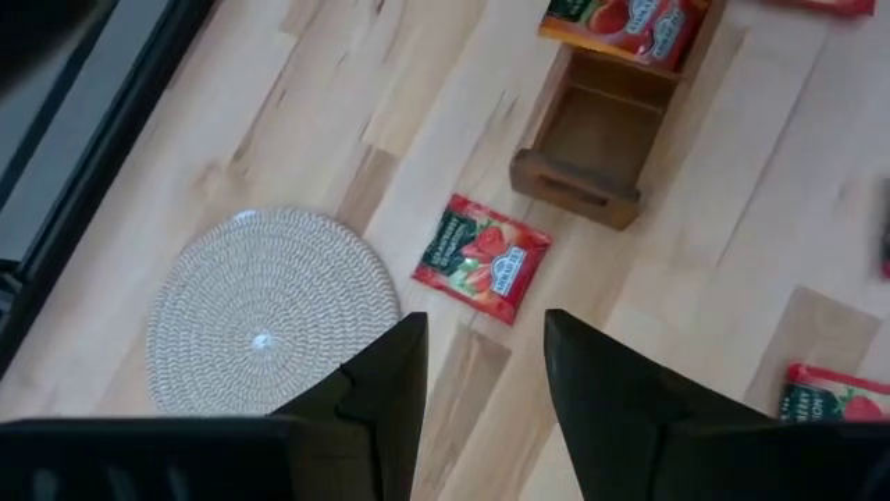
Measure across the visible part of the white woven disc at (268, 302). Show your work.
Physical span ≈ 19.1 cm
Edges: (150, 385), (359, 239)
Span in the image = sqrt((359 - 150)^2 + (385 - 239)^2) = 255 px
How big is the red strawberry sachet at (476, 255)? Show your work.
Physical span ≈ 7.2 cm
Edges: (435, 235), (530, 281)
Span in the image = sqrt((530 - 435)^2 + (281 - 235)^2) = 106 px
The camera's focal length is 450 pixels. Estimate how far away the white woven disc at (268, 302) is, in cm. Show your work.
Depth = focal length * physical span / span in the image = 450 * 19.1 / 255 = 33.7 cm
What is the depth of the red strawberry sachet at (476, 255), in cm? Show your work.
Depth = focal length * physical span / span in the image = 450 * 7.2 / 106 = 30.6 cm
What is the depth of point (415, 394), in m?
0.086
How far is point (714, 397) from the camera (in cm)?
6.5
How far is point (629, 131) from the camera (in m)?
0.294
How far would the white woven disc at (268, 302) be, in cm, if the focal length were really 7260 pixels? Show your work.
Depth = focal length * physical span / span in the image = 7260 * 19.1 / 255 = 543.8 cm
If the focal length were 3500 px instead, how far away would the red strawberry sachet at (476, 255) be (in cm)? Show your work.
Depth = focal length * physical span / span in the image = 3500 * 7.2 / 106 = 237.7 cm
